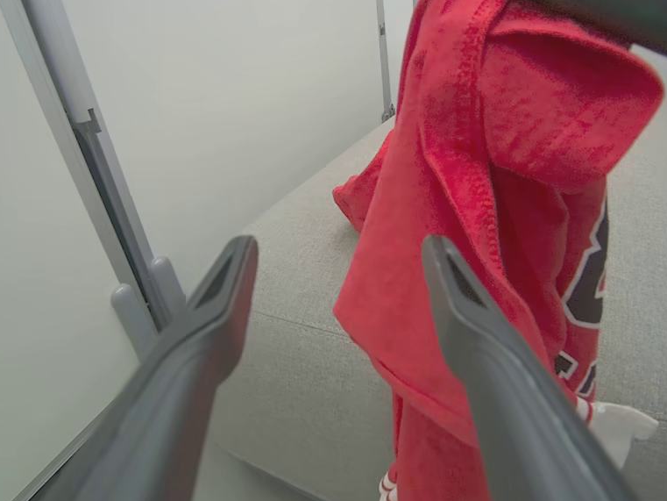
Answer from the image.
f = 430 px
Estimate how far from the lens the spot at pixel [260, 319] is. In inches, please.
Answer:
17.1
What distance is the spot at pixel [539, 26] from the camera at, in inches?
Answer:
4.4
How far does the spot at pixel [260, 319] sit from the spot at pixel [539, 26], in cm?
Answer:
37.1
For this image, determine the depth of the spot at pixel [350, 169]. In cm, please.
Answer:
64.9
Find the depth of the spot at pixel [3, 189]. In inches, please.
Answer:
20.8
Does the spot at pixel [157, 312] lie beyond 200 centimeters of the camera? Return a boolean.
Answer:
False
